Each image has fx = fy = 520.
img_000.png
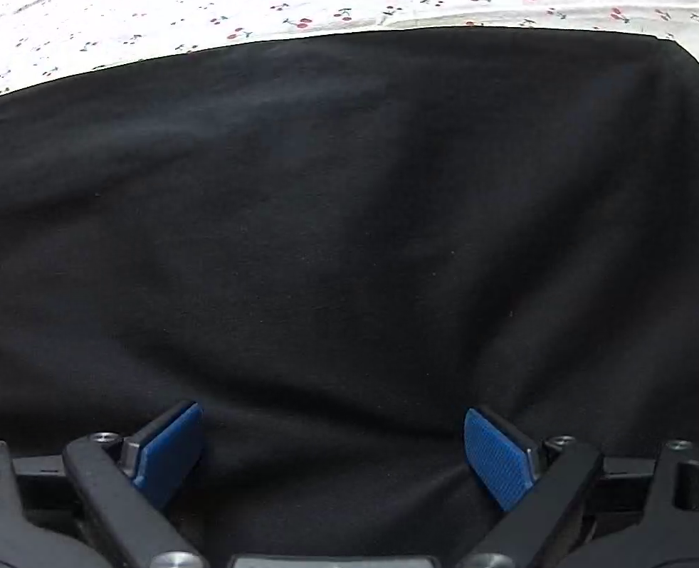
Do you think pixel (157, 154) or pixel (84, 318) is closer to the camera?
pixel (84, 318)
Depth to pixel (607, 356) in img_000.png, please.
16.0 cm
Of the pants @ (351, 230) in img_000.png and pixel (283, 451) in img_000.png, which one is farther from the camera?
the pants @ (351, 230) in img_000.png
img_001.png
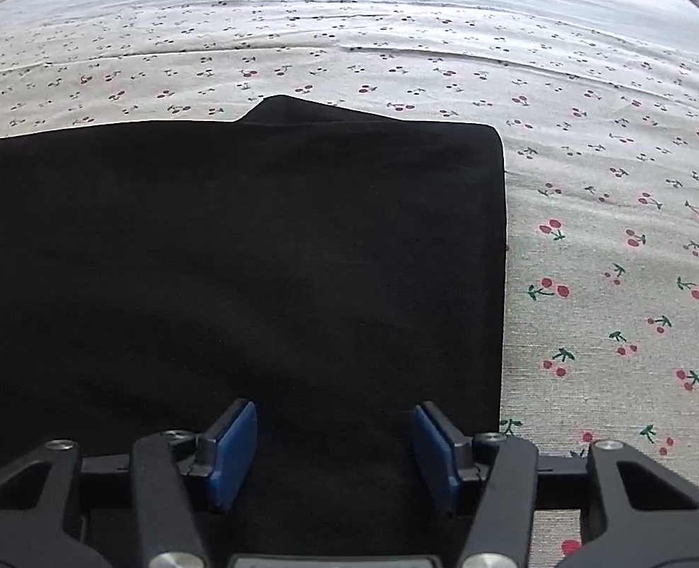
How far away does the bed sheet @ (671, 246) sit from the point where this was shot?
23.4 cm
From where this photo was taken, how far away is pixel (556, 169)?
28.1 cm
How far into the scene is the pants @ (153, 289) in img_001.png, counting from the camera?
20.7 cm
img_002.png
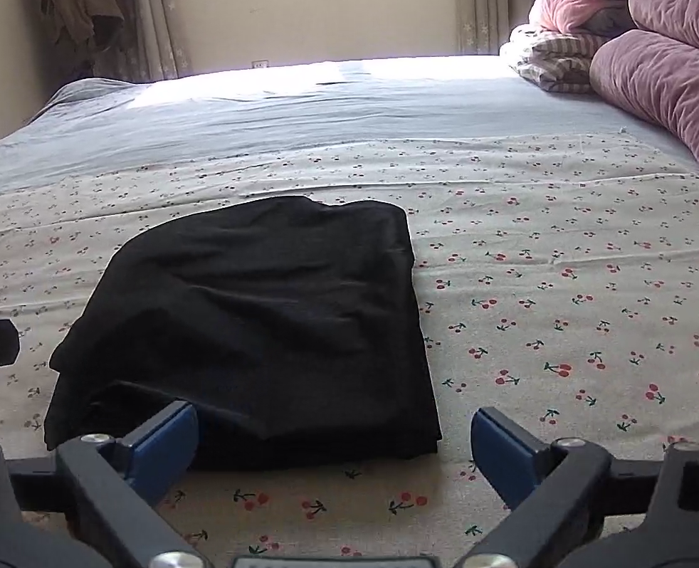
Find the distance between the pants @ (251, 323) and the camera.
34.7 cm
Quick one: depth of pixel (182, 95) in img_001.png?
37.0 cm
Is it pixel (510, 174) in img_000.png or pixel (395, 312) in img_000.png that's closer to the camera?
pixel (395, 312) in img_000.png
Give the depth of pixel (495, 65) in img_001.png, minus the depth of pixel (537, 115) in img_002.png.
-45.4 cm
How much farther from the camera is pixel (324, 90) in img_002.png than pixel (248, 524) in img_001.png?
97.6 cm
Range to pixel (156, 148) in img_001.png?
27.2 cm
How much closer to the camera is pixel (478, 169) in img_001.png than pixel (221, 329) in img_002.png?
8.3 cm
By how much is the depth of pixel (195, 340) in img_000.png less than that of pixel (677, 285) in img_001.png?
4.1 cm
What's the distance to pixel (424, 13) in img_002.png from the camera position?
229.7 cm
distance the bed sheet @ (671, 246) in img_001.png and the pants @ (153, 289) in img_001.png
24.6 cm
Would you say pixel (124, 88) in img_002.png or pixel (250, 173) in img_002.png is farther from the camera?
pixel (124, 88) in img_002.png
